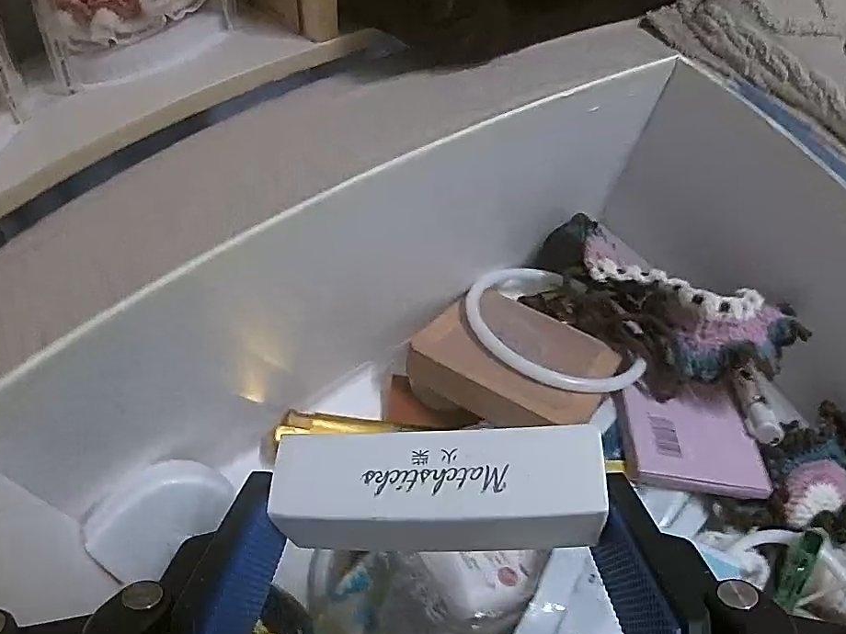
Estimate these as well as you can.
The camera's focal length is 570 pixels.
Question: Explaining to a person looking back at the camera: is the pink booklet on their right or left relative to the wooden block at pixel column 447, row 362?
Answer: Left

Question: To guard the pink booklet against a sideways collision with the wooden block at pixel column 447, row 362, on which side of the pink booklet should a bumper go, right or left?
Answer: Left

